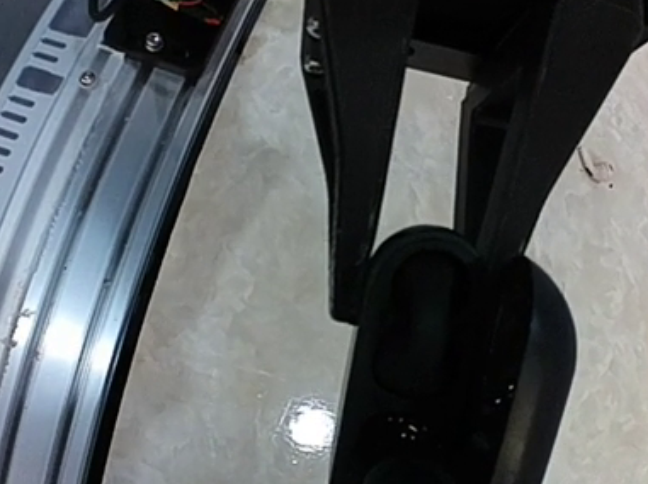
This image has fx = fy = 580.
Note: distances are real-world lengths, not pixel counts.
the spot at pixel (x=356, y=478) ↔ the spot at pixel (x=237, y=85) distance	29.5 centimeters.
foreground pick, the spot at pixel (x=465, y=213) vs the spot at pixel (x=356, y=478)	The spot at pixel (x=356, y=478).
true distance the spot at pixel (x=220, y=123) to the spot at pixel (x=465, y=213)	24.1 centimeters.
